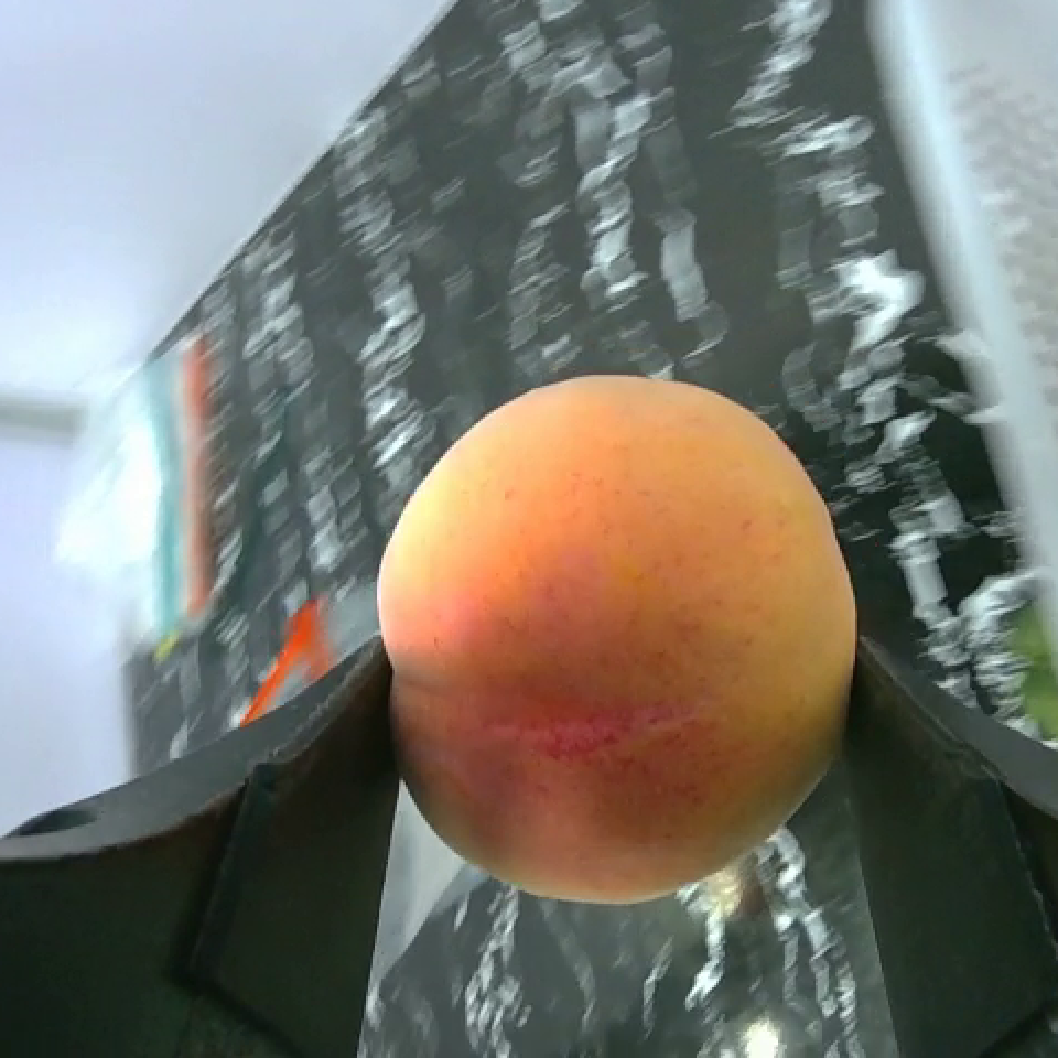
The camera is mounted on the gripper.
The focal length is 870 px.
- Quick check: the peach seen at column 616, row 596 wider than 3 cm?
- Yep
